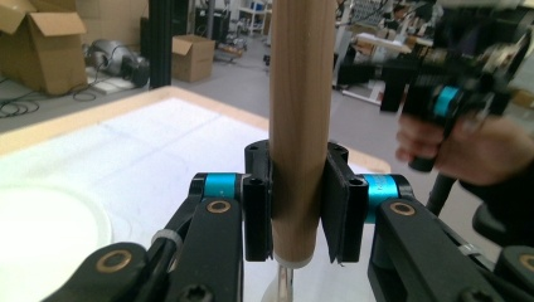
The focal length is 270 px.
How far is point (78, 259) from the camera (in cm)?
24.1
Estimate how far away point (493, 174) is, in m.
0.25
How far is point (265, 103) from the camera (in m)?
2.43
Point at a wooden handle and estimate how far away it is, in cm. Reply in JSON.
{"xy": [302, 16], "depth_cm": 7.4}
